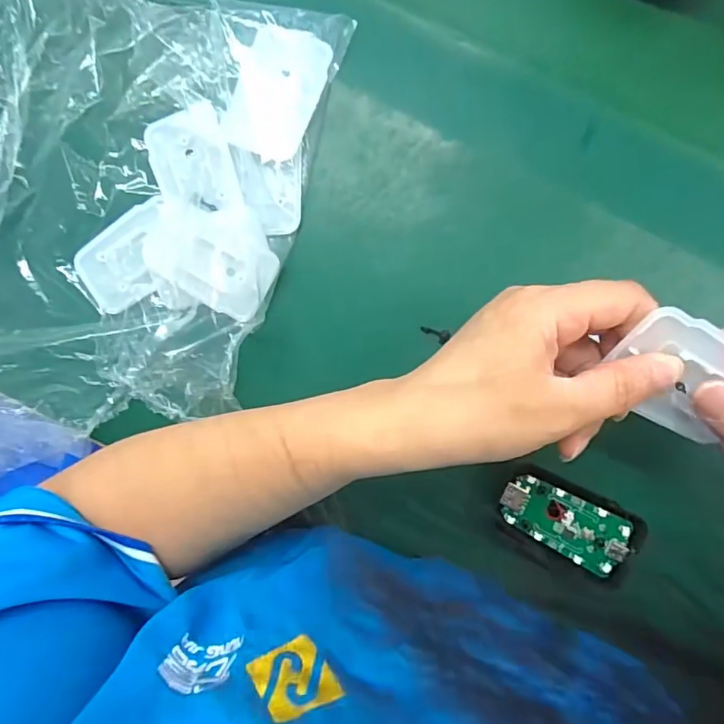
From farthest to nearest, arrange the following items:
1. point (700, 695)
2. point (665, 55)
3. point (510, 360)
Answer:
point (665, 55) > point (700, 695) > point (510, 360)

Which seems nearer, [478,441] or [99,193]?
[478,441]

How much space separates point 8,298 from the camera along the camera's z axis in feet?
0.979

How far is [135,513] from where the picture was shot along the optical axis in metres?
0.256

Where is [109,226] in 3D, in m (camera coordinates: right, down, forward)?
(-0.147, -0.079, 0.294)

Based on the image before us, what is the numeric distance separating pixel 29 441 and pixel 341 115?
0.505 meters

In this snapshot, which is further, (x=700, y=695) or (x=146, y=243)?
(x=146, y=243)

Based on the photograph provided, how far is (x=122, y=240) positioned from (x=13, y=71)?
0.109 m

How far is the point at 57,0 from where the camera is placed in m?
0.278

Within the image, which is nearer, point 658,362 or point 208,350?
point 658,362

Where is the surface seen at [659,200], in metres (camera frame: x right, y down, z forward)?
(0.162, -0.088, 0.283)

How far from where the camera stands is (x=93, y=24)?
0.896ft

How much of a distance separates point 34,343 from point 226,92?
0.591 feet

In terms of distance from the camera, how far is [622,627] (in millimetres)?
251

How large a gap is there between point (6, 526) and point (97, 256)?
0.153 metres

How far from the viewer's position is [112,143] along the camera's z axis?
11.44 inches

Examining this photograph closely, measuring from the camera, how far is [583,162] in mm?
287

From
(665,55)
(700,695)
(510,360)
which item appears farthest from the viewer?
(665,55)

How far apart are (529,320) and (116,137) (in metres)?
0.252

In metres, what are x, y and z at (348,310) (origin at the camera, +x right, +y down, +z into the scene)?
(-0.008, -0.030, 0.300)

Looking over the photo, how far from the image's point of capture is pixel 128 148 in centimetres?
29.3

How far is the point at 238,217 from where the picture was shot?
0.934 feet
